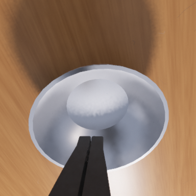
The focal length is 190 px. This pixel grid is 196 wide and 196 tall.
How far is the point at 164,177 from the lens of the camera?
0.26 m

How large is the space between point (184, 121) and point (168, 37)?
0.10 m

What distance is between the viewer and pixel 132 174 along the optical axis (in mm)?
249

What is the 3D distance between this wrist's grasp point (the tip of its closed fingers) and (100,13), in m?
0.10

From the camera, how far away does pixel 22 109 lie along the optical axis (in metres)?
0.18

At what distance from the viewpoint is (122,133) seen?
0.19m

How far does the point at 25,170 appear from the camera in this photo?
0.23 metres

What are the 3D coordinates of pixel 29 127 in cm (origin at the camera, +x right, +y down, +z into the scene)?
(-5.2, 2.2, 14.7)

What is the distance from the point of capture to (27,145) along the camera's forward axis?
0.673 feet

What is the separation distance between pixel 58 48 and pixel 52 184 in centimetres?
17.7

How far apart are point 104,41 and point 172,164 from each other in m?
0.19

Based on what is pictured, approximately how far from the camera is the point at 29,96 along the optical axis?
6.85 inches

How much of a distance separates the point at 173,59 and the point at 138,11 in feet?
0.17

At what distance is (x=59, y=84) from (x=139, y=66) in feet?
0.23

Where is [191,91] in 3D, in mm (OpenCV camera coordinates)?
(93, -7, 185)

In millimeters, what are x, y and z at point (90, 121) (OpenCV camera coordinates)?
(-8, 23, 190)

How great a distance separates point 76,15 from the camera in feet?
0.46

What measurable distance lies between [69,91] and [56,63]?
0.03 m

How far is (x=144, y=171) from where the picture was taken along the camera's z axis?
0.812 feet
